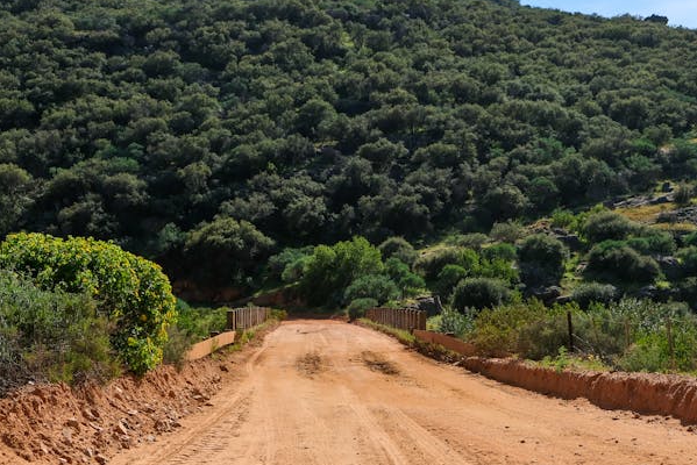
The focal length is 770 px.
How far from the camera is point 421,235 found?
70167 mm

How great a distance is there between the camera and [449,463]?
28.7ft

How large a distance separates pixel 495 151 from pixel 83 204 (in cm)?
3917

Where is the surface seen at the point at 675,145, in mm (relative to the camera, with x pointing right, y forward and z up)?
(29726, 69436, 7879)

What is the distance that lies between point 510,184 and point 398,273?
16830 mm

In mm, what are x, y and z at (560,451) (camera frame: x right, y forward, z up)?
(2564, 9305, -2655)

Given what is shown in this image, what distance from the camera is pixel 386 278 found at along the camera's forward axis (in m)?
56.3

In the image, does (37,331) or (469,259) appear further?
(469,259)

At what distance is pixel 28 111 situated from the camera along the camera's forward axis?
7320 cm

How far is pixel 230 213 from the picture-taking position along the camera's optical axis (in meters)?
70.1

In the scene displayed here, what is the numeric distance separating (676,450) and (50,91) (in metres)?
78.5

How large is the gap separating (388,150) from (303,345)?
157ft

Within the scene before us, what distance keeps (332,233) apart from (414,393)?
185ft

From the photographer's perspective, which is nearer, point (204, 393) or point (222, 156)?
point (204, 393)

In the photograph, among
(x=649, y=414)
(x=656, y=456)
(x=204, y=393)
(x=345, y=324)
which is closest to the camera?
(x=656, y=456)

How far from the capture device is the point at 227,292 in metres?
66.0

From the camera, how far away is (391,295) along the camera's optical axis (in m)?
52.5

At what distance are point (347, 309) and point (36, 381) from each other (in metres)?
48.0

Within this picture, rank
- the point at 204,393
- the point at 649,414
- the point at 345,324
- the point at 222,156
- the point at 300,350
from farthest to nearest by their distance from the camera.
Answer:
the point at 222,156 > the point at 345,324 > the point at 300,350 > the point at 204,393 > the point at 649,414

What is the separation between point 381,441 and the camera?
1044 cm

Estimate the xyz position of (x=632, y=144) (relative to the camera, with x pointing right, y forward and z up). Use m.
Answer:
(26.02, 70.05, 8.05)

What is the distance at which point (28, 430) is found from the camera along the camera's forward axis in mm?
8308

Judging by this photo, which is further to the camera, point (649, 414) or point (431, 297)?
point (431, 297)
